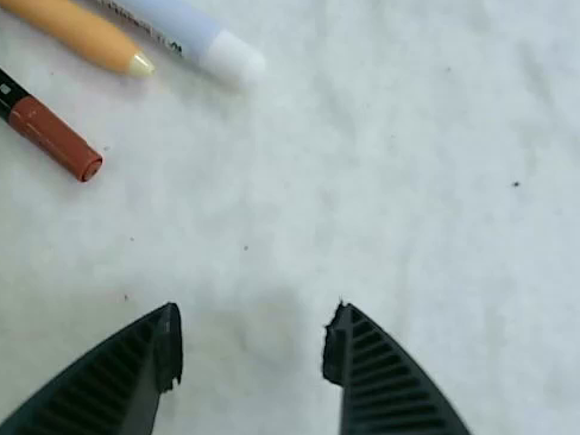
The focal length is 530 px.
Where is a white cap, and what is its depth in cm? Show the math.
Position in the image: (232, 60)
Edge pixels: (210, 46), (257, 78)
Apparent span = √((257 − 210)² + (78 − 46)²) = 57 px
True span ≈ 1.7 cm
Depth = focal length × true span ÷ apparent span = 530 × 1.7 ÷ 57 = 15.8 cm
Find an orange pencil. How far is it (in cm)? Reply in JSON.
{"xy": [58, 19], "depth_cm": 16.3}
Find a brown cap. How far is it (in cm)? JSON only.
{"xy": [57, 138], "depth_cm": 15.4}
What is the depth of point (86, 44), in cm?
16.2
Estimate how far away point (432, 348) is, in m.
0.158
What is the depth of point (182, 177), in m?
0.163
